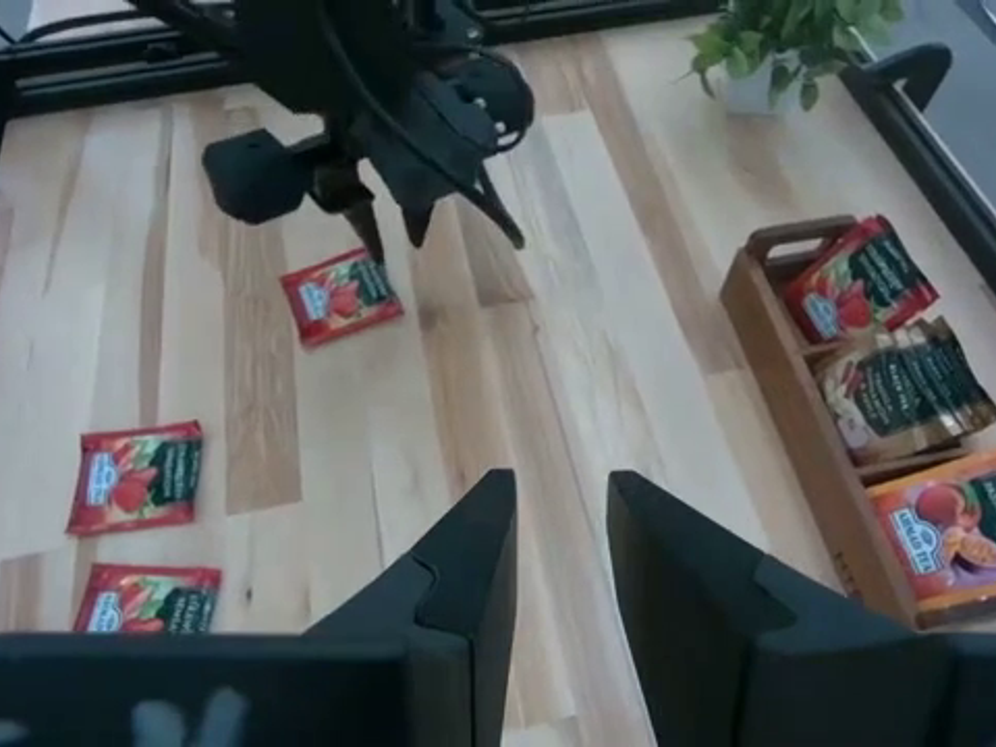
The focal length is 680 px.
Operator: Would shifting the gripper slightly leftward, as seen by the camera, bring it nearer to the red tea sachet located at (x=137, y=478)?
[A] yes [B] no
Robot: A
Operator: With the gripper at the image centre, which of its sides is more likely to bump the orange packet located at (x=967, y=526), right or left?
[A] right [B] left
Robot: A
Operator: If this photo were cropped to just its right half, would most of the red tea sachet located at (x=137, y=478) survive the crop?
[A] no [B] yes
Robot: A
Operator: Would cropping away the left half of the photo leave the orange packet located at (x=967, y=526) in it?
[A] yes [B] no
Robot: A
